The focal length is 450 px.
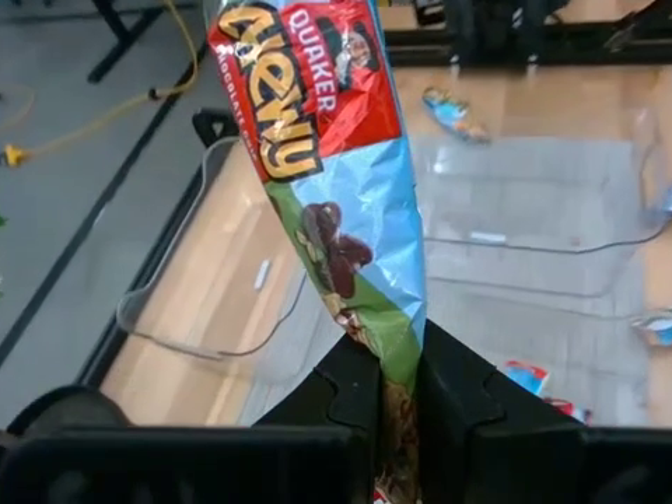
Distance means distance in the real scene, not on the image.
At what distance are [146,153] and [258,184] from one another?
1.801 m

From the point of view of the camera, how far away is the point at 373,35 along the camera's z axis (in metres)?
0.074

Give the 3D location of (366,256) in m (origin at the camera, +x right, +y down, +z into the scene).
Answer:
(0.005, 0.001, 0.079)

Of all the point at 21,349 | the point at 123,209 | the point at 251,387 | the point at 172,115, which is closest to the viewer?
the point at 251,387

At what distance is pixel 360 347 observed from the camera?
0.276 feet

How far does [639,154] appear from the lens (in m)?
0.528

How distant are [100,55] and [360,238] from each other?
11.386 ft

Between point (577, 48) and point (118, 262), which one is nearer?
point (577, 48)

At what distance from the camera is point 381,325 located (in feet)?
0.265

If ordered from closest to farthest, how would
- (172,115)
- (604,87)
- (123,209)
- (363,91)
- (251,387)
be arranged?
1. (363,91)
2. (251,387)
3. (604,87)
4. (123,209)
5. (172,115)

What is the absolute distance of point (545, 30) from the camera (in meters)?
0.653

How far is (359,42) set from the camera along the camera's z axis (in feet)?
0.243

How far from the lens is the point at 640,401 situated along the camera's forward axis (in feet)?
1.260

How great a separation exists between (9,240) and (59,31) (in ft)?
6.733

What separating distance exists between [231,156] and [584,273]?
50.3cm

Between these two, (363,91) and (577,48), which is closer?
(363,91)

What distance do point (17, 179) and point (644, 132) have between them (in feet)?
8.818

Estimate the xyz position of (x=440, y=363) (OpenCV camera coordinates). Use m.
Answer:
(0.018, 0.019, 0.077)

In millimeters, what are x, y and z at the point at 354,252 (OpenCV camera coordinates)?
(3, 0, 79)

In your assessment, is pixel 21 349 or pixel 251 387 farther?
pixel 21 349

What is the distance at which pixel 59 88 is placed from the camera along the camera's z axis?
9.109 feet

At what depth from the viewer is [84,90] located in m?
2.695
